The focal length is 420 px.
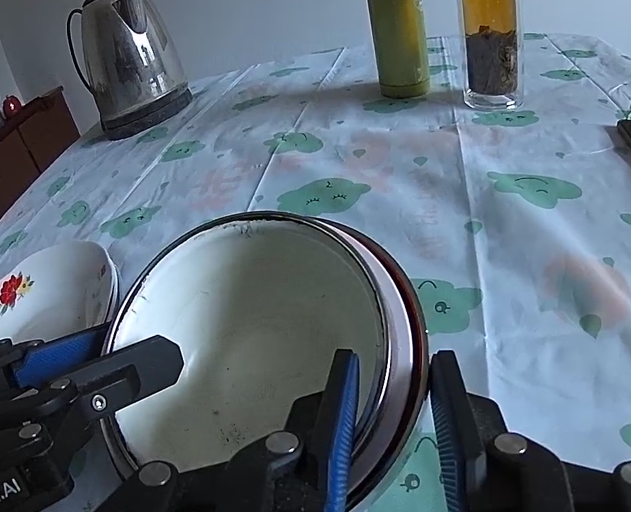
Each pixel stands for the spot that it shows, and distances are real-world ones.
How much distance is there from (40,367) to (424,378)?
147 mm

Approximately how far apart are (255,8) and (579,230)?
1.78 meters

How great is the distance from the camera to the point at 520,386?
16.5cm

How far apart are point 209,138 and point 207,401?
14.71 inches

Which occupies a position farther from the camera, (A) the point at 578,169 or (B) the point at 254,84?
(B) the point at 254,84

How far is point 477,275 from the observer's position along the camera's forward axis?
0.22 meters

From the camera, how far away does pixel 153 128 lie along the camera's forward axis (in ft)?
1.92

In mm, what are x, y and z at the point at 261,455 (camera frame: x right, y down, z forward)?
(-12, 39, 77)

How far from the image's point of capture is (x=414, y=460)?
15.7cm

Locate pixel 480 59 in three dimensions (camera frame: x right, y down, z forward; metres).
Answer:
(0.155, -0.195, 0.356)

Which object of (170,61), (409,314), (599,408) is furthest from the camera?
(170,61)

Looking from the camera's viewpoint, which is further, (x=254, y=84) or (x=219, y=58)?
(x=219, y=58)

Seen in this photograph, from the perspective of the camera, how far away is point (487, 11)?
32.0 cm

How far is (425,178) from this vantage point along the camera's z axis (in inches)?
11.90

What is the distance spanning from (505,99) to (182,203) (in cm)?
32.8

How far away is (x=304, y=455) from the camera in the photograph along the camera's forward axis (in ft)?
0.26

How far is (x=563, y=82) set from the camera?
40.1 centimetres

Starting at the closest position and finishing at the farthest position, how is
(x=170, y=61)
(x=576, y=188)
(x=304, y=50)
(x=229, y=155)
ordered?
(x=576, y=188)
(x=229, y=155)
(x=170, y=61)
(x=304, y=50)

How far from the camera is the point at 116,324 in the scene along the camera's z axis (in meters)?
0.15

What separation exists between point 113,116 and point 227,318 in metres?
0.56

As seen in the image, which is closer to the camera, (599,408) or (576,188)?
(599,408)

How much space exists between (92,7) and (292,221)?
604 millimetres

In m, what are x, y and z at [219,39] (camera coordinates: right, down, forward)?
(-0.477, -0.981, 1.721)
